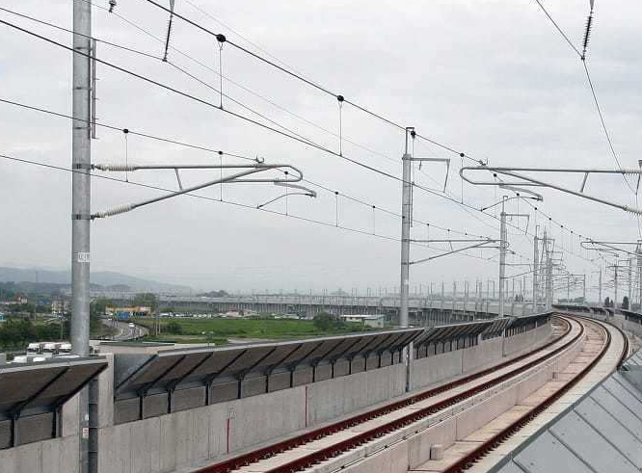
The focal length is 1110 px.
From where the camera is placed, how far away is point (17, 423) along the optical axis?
17301 mm

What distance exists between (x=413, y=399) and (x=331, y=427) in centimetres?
1121

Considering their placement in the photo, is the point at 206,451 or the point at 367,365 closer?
the point at 206,451

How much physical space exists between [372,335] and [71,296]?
17077 mm

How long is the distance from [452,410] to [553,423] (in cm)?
2362

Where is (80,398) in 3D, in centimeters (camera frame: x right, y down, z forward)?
(-419, 282, 1924)

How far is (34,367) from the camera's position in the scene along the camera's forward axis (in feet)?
52.1

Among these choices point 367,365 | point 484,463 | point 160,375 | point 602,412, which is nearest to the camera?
point 602,412

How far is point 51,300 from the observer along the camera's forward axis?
7012 centimetres

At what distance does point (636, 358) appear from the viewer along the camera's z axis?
2649 centimetres

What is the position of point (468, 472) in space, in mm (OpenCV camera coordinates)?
(3601, 5755, 27122)

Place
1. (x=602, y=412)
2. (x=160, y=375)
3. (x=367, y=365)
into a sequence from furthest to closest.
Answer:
1. (x=367, y=365)
2. (x=160, y=375)
3. (x=602, y=412)

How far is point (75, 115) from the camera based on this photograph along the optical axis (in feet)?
60.0

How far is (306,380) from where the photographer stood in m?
32.1

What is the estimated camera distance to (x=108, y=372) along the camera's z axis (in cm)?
1973

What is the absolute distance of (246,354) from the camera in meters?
24.8

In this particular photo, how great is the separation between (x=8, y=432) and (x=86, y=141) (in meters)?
4.84

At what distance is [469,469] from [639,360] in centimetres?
497

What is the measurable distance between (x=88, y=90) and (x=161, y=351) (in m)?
5.16

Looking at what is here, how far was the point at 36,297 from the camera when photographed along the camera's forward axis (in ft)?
219

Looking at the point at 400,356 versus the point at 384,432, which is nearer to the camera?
the point at 384,432

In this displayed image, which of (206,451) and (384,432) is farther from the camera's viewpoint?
(384,432)

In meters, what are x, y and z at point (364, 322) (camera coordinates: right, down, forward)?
(2.82, 5.55, 71.84)
